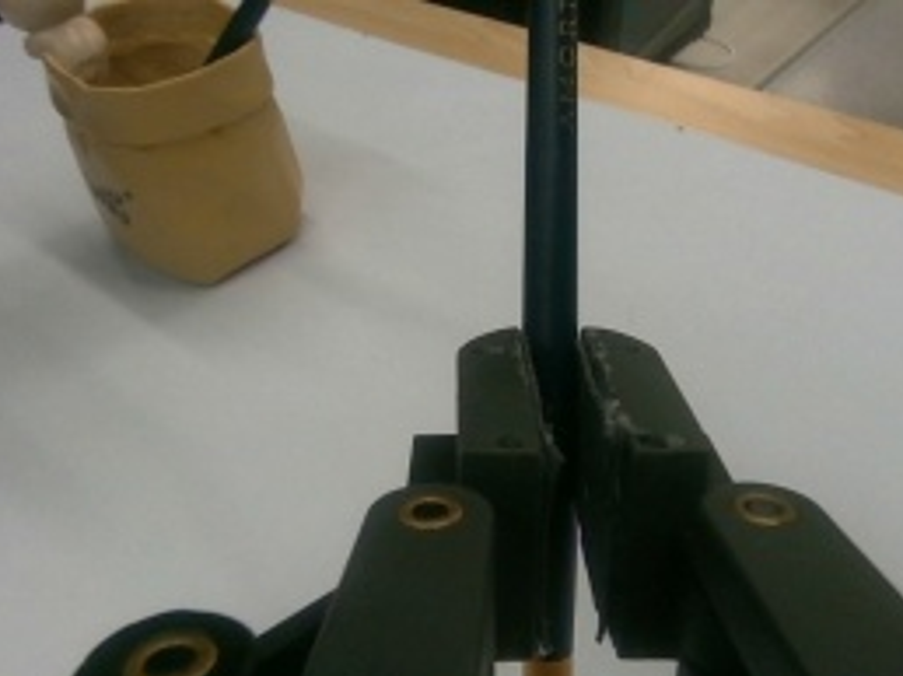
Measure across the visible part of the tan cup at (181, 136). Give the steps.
Actual span ≈ 6.9 cm
Opposite edges: (83, 166), (278, 108)
Span in the image = √((278 − 83)² + (166 − 108)²) = 203 px
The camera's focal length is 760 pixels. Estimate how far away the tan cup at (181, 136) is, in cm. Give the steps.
Distance = focal length × actual span / span in the image = 760 × 6.9 / 203 = 25.8 cm
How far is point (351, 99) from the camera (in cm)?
38.5
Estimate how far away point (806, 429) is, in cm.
23.4
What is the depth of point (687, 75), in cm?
44.1
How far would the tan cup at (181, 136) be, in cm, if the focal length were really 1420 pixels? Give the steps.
Distance = focal length × actual span / span in the image = 1420 × 6.9 / 203 = 48.3 cm
